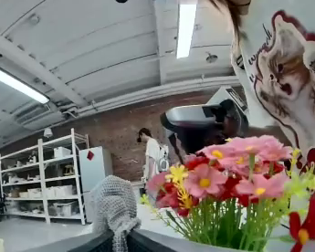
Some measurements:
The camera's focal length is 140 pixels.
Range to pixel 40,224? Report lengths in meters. 1.806 meters
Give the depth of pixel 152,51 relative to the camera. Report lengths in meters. 2.497 meters
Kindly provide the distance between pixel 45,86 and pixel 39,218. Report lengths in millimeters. 3285 millimeters
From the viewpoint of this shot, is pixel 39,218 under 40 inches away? no
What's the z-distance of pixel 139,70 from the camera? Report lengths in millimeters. 2893 millimeters
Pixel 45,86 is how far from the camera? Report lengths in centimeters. 231.9 centimeters
